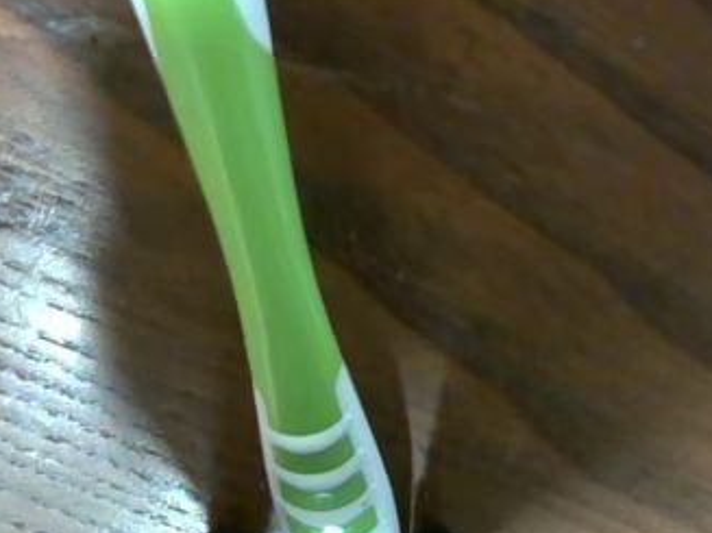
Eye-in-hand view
**Depth to the toothbrush located at (255, 222), please. In centimetres, please. Just the number.**
7.2

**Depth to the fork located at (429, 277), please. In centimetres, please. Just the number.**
Fork not found.

